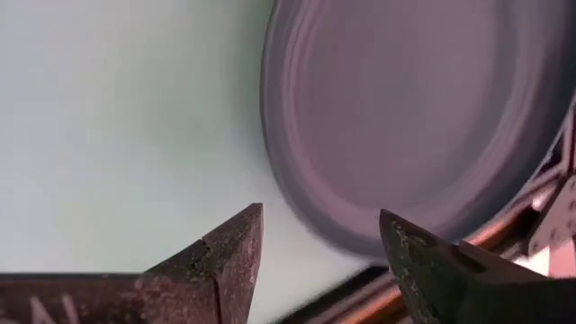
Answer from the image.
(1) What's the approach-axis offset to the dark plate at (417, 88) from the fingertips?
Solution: Approximately 83 mm.
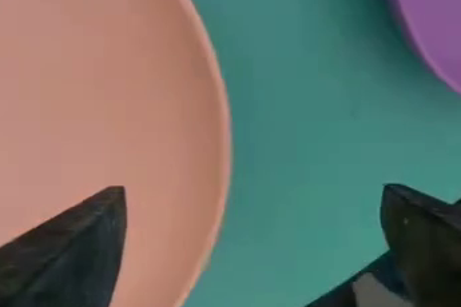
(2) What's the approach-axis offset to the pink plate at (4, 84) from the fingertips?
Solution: Approximately 29 mm.
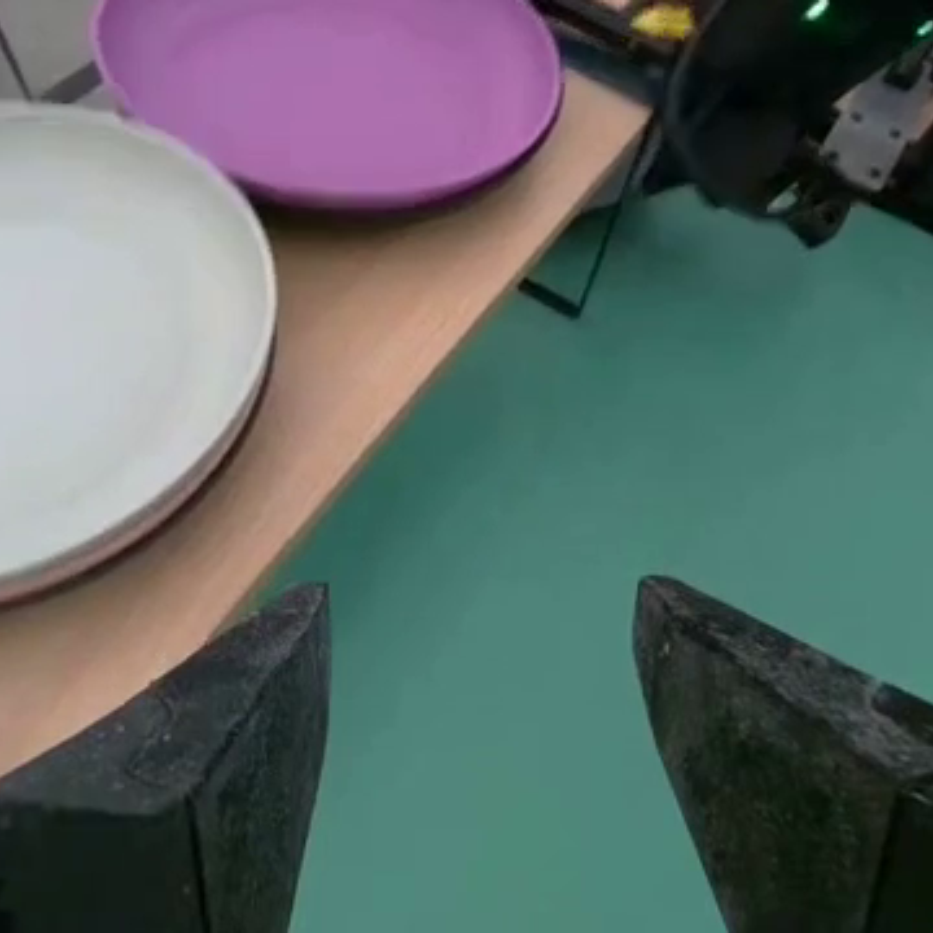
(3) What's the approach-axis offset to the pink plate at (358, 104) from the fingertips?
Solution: Approximately 290 mm.
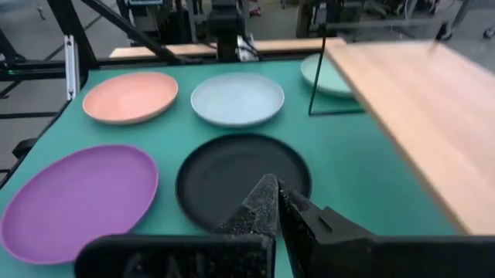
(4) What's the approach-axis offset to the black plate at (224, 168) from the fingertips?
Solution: Approximately 269 mm.
